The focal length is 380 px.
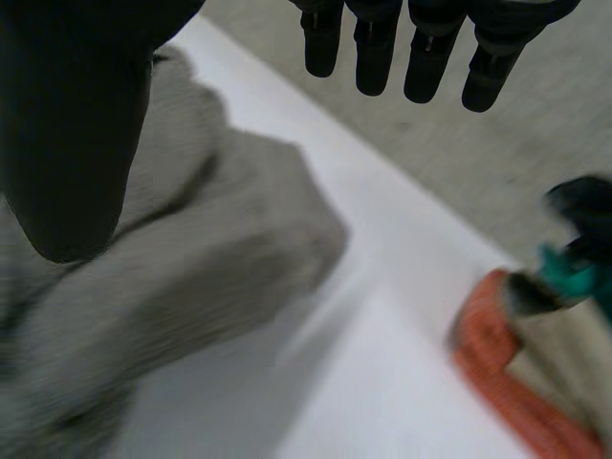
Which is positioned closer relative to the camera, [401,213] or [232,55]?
[401,213]

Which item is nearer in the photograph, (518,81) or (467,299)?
(467,299)

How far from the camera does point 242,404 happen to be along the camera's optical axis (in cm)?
20.0

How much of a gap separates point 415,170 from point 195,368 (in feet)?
1.910

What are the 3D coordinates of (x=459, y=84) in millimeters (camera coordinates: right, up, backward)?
(258, 233, -616)

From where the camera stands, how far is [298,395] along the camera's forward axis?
8.74 inches

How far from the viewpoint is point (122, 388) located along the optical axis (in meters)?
0.174

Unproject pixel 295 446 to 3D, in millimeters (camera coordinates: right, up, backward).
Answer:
(-4, -116, -198)

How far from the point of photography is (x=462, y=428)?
271mm

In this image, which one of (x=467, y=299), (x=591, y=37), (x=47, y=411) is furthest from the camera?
(x=591, y=37)

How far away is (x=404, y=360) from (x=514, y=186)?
45.9cm

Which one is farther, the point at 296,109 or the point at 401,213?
the point at 296,109

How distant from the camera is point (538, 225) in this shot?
24.43 inches

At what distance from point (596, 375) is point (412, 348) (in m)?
0.122

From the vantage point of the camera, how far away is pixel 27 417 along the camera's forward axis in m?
0.147

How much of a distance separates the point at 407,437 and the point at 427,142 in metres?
0.534

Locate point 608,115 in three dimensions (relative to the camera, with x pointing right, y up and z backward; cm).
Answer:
(44.2, 16.1, -53.9)

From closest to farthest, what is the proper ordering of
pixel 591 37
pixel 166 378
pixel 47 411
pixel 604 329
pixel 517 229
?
1. pixel 47 411
2. pixel 166 378
3. pixel 604 329
4. pixel 591 37
5. pixel 517 229

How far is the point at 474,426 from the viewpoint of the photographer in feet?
0.919

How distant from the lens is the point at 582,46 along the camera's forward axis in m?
0.531

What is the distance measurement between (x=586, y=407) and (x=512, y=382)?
0.047 metres

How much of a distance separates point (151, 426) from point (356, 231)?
286mm

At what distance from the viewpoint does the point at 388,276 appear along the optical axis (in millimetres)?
375
